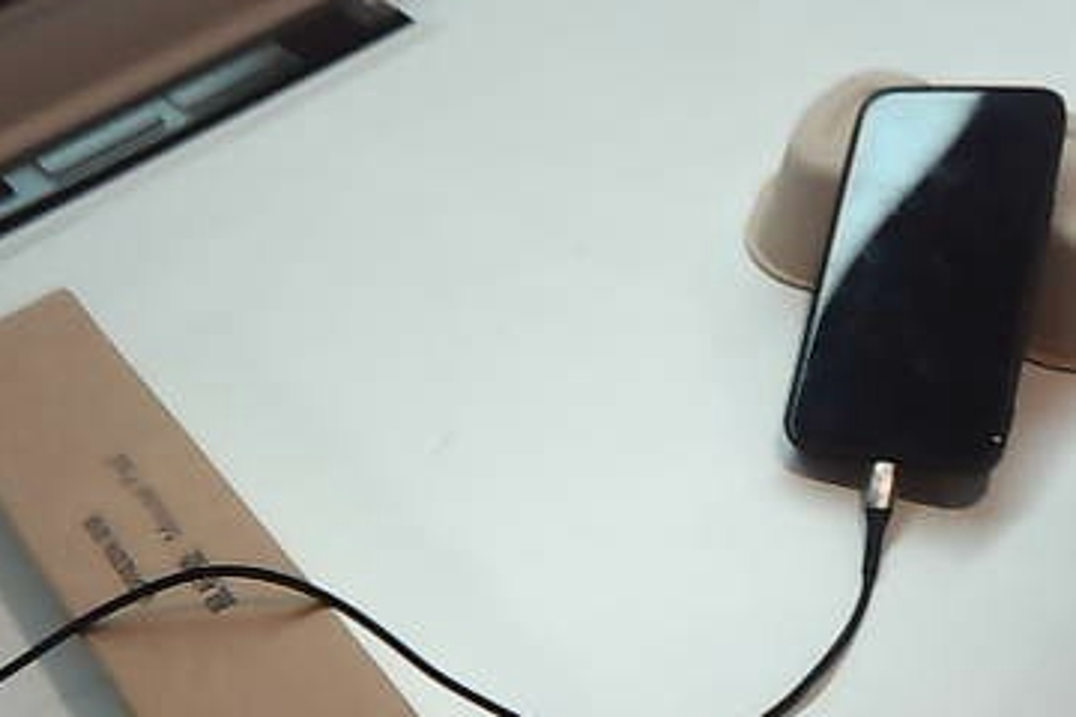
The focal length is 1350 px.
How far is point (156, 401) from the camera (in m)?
0.490
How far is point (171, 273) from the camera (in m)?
0.647
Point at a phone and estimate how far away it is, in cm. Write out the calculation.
Pixel: (942, 216)
Opposite edges: (827, 253), (1032, 295)
Span in the image = sqrt((1032 - 827)^2 + (295 - 253)^2) = 209 px
Actual span ≈ 7.8 cm
Distance from the camera = focal length * actual span / span in the image = 1350 * 7.8 / 209 = 50.4 cm
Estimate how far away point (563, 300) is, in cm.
60.6
